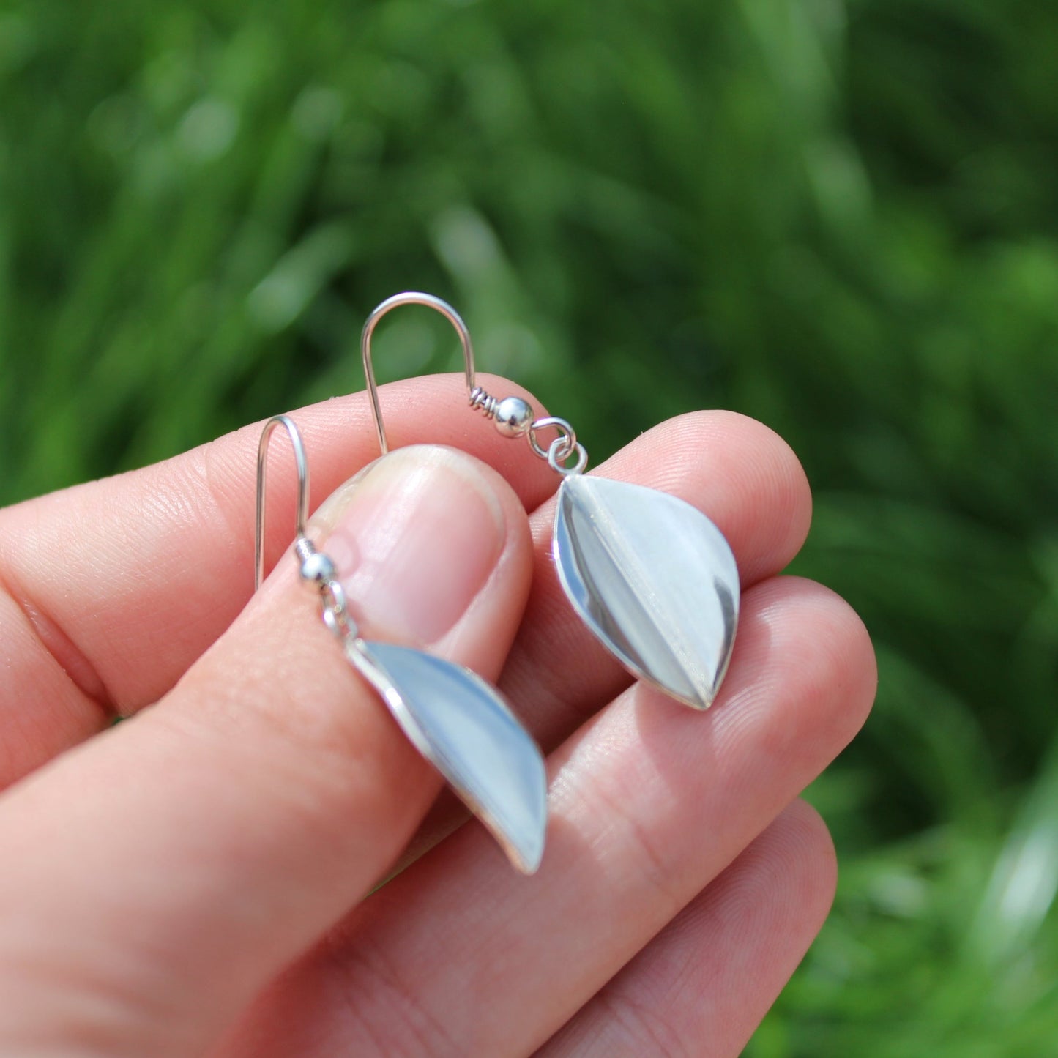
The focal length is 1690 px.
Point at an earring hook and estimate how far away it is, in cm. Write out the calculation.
Pixel: (261, 487)
Endpoints: (256, 589), (288, 417)
Size in pixels = √((288 - 256)² + (589 - 417)²) = 175 px
Physical size ≈ 1.5 cm
Depth = focal length × physical size / size in pixels = 1690 × 1.5 / 175 = 14.5 cm
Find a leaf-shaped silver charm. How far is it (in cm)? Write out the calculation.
Pixel: (649, 582)
Endpoints: (575, 474), (720, 684)
Size in pixels = √((720 - 575)² + (684 - 474)²) = 255 px
Physical size ≈ 2.2 cm
Depth = focal length × physical size / size in pixels = 1690 × 2.2 / 255 = 14.6 cm
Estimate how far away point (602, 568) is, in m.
0.148
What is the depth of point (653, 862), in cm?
13.8
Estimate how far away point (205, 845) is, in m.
0.120
